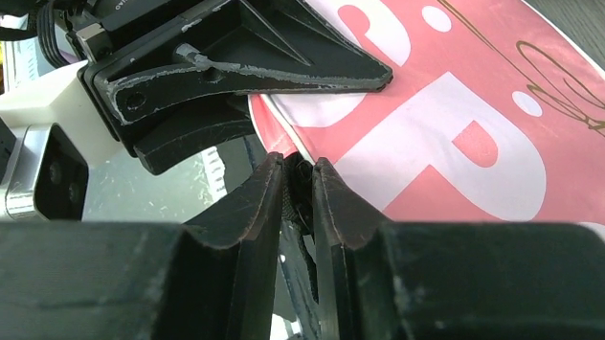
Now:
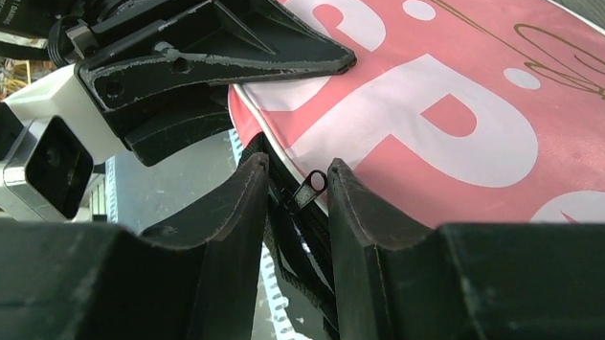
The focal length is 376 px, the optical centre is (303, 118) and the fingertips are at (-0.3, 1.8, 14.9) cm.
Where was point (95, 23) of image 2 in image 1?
[93, 11]
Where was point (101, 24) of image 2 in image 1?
[109, 18]
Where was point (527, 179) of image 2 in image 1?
[541, 212]
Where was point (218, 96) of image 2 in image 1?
[236, 100]
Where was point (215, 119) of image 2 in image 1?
[234, 126]
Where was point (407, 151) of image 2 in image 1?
[445, 183]
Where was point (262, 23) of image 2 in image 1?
[286, 24]
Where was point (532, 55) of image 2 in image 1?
[532, 77]
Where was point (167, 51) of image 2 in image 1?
[194, 57]
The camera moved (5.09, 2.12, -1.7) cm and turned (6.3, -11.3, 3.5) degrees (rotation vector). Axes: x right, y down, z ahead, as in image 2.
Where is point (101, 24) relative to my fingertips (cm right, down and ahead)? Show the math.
Same point in image 1: (109, 18)
Lens distortion: small
Corrected for the turn = (109, 18) rotated by (-6.3, 11.3, -3.5) degrees = (194, 76)
Disparity in x = 194 - 101 = 93 px
Pixels from centre = 194 - 303 = -109 px
Depth = (focal length * move right - pixels from centre * move ahead) / disparity = (376 * 5.09 - (-109) * (-1.7)) / 93 = (1913.84 - 185.3) / 93 = 1728.54 / 93 = 18.6 cm
Right of the camera = (x - centre x) * depth / focal length = (101 - 303) * 18.6 / 376 = -10.0 cm
Down from the camera = (y - centre y) * depth / focal length = (24 - 118) * 18.6 / 376 = -4.7 cm
Offset = (right, down, depth) - fingertips = (-10.0, -4.7, 18.6) - (-0.3, 1.8, 14.9) = (-9.7, -6.5, 3.7) cm
Between the fingers? no
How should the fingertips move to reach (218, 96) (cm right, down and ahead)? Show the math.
Same point in image 1: (236, 100)
Lens distortion: small
Corrected for the turn = (236, 100) rotated by (-6.3, 11.3, -3.5) degrees = (311, 143)
Disparity in x = 311 - 218 = 93 px
Pixels from centre = 311 - 303 = 8 px
Depth = (focal length * move right - pixels from centre * move ahead) / disparity = (376 * 5.09 - 8 * (-1.7)) / 93 = (1913.84 - (-13.6)) / 93 = 1927.44 / 93 = 20.7 cm
Right of the camera = (x - centre x) * depth / focal length = (218 - 303) * 20.7 / 376 = -4.7 cm
Down from the camera = (y - centre y) * depth / focal length = (96 - 118) * 20.7 / 376 = -1.2 cm
Offset = (right, down, depth) - fingertips = (-4.7, -1.2, 20.7) - (-0.3, 1.8, 14.9) = (-4.4, -3.0, 5.8) cm
Between the fingers? no
